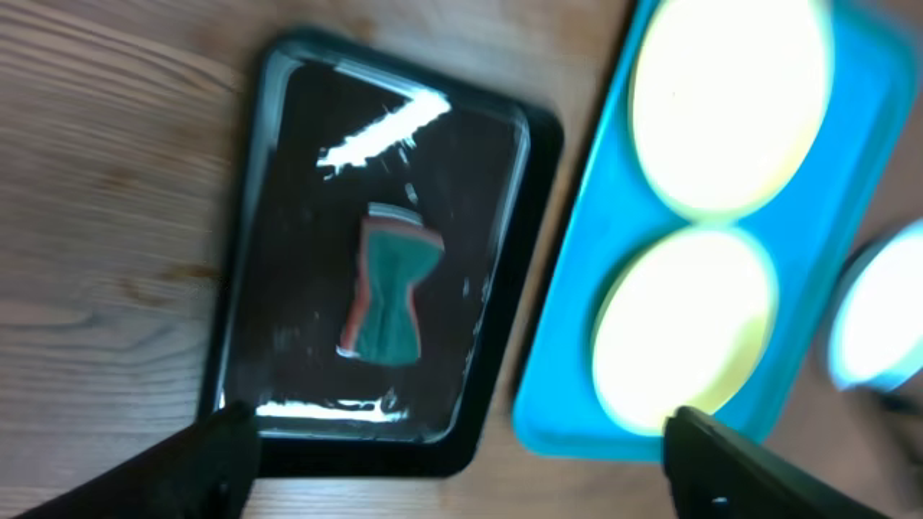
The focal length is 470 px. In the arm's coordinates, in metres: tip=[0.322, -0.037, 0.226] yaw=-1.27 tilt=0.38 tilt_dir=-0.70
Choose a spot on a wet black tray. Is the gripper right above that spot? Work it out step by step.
Wet black tray: pixel (380, 136)
Where the gripper would land: (348, 227)
Error right in the image ~ 0.022 m
Error up in the image ~ 0.058 m
Image right, in the arm's axes = (cos(yaw), sin(yaw)) = (cos(-1.27), sin(-1.27)) = (0.296, -0.955)
Image up, in the arm's axes = (-sin(yaw), cos(yaw)) = (0.955, 0.296)
Move = error right * image right + error up * image up = 0.022 * (0.296, -0.955) + 0.058 * (0.955, 0.296) = (0.062, -0.004) m
Target = tip + move = (0.322, -0.037) + (0.062, -0.004) = (0.384, -0.041) m
Length of the move = sqrt(0.062**2 + (-0.004)**2) = 0.062 m
Lined up (within 0.02 m)? 0.062 >= 0.02, so no
